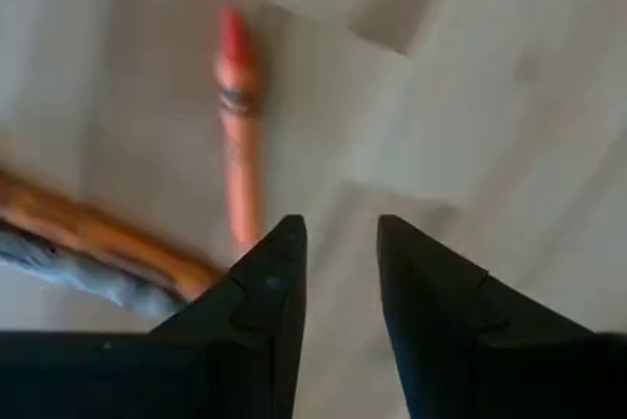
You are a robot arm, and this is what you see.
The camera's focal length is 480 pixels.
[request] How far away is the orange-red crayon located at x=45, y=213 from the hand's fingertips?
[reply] 75 millimetres
